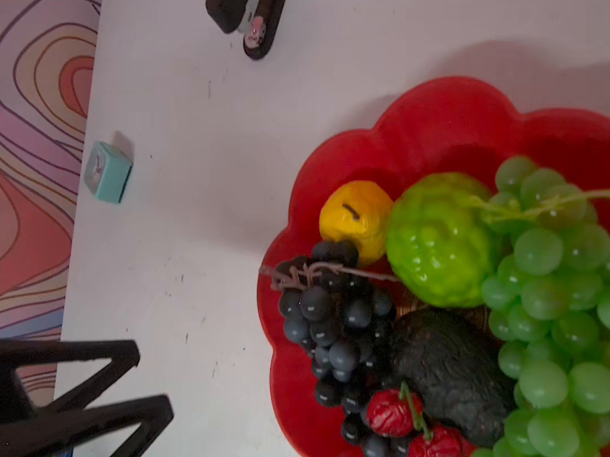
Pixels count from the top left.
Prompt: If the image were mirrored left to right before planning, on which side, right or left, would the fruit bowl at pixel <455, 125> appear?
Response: Left.

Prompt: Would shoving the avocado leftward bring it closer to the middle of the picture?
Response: Yes.

